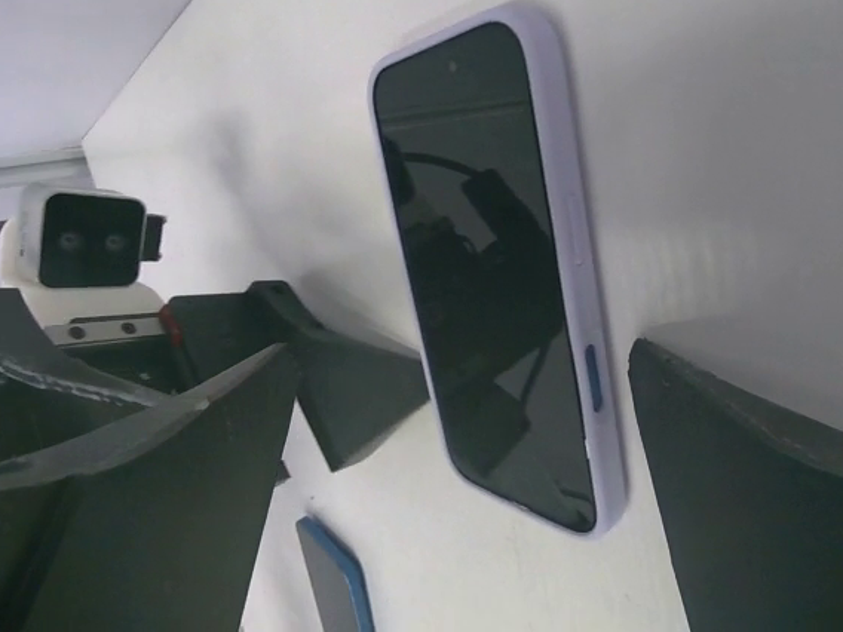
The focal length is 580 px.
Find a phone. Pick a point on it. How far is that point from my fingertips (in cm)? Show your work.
Where the fingertips would meet: at (463, 352), depth: about 14.9 cm
Phone: at (472, 106), depth: about 15.8 cm
Forward = object depth - fingertip depth = 15.8 - 14.9 = 0.9 cm
Right of the fingertips: about 0.2 cm
Down from the fingertips: about -6.6 cm
Total distance = sqrt(forward^2 + right^2 + down^2) = sqrt(0.9^2 + 0.2^2 + (-6.6)^2) = 6.7 cm
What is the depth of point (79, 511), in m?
0.066
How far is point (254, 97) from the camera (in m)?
0.282
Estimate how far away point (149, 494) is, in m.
0.080
